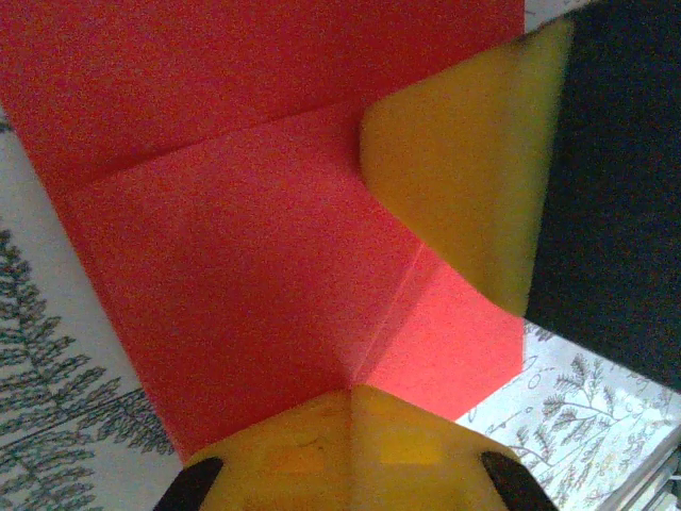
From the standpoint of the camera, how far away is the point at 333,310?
0.084 meters

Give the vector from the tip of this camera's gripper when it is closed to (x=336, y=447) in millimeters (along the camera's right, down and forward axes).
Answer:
(-3, -4, -27)

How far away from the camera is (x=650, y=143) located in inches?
1.63

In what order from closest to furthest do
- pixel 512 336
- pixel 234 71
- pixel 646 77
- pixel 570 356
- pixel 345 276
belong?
pixel 646 77 < pixel 234 71 < pixel 345 276 < pixel 512 336 < pixel 570 356

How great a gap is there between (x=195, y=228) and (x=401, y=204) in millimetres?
33

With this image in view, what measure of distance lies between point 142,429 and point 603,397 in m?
0.189

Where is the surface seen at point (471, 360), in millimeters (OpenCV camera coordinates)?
(36, 30, 118)

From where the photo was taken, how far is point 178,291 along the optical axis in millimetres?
67

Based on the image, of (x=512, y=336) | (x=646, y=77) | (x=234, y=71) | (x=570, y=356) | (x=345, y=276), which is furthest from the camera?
(x=570, y=356)

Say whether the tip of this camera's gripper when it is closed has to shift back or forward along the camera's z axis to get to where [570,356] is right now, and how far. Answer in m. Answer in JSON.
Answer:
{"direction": "forward", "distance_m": 0.058}

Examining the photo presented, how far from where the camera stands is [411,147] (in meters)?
0.063

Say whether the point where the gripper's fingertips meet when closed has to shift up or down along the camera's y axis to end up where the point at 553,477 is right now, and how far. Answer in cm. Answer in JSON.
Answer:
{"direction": "down", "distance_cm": 6.1}

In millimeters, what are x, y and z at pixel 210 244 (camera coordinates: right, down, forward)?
(-22, -2, 67)

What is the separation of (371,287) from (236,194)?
0.035 meters

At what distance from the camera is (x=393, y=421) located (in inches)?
2.92

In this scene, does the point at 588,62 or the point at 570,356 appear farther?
the point at 570,356

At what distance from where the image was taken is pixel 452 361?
113 mm

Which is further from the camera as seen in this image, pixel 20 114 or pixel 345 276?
pixel 345 276

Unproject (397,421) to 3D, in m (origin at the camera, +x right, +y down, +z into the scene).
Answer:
(0.010, 0.030, 0.074)

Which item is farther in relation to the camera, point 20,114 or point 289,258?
point 289,258

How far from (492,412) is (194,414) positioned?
9.7 cm

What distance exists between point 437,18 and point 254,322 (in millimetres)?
67

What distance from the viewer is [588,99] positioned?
0.042 meters

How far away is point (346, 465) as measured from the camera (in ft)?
0.200

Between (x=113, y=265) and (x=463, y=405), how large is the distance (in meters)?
0.102

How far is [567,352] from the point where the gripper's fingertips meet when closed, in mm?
97

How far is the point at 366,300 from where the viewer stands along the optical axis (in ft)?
0.288
